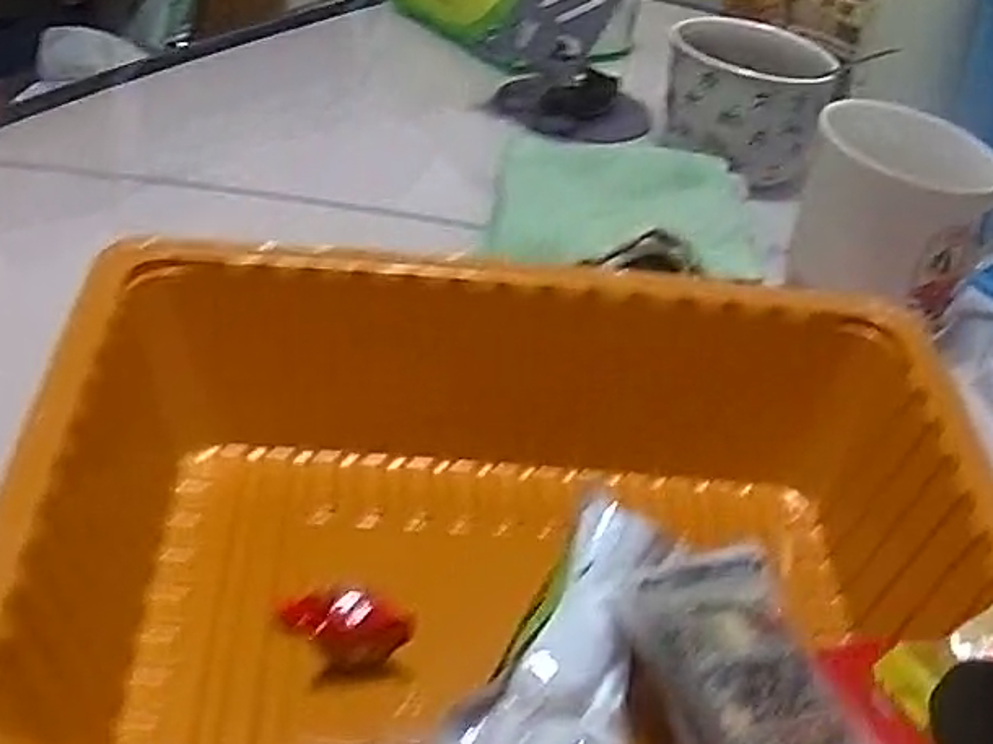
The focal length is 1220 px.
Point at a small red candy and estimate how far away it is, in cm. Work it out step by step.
Pixel: (345, 619)
Edges: (313, 591), (387, 657)
Apparent size = √((387 − 313)² + (657 − 591)²) = 99 px
Physical size ≈ 2.7 cm
Depth = focal length × physical size / apparent size = 1220 × 2.7 / 99 = 33.3 cm
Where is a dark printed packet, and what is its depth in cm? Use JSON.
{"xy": [733, 681], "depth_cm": 28.6}
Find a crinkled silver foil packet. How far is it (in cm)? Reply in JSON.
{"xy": [560, 681], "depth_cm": 31.0}
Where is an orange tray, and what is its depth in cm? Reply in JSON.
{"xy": [121, 469], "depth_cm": 34.6}
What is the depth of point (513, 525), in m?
0.387
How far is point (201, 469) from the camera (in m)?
0.398
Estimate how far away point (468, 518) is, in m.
0.388
